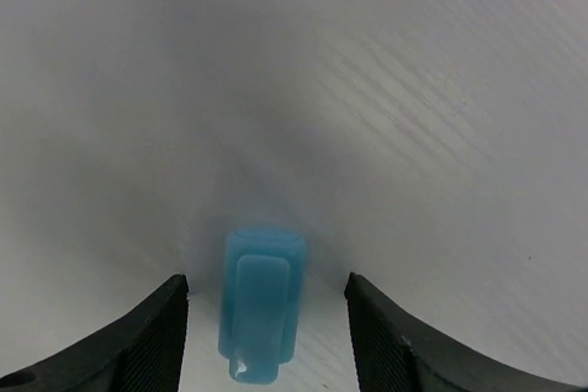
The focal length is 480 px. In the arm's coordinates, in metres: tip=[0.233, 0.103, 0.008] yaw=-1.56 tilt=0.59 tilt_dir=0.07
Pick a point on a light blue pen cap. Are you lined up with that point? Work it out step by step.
Light blue pen cap: pixel (265, 259)
Going straight down, the gripper lands at: (266, 285)
Offset right in the image ≈ 0.000 m
Offset up in the image ≈ 0.014 m
Image right, in the arm's axes = (cos(yaw), sin(yaw)) = (cos(-1.56), sin(-1.56)) = (0.011, -1.000)
Image up, in the arm's axes = (-sin(yaw), cos(yaw)) = (1.000, 0.011)
Move = offset right × image right + offset up × image up = 0.000 × (0.011, -1.000) + 0.014 × (1.000, 0.011) = (0.014, 0.000) m
Target = tip + move = (0.233, 0.103) + (0.014, 0.000) = (0.247, 0.103) m
Length of the move = √(0.014² + 0.000²) = 0.014 m
Lined up (within 0.02 m)? 0.014 < 0.02, so yes
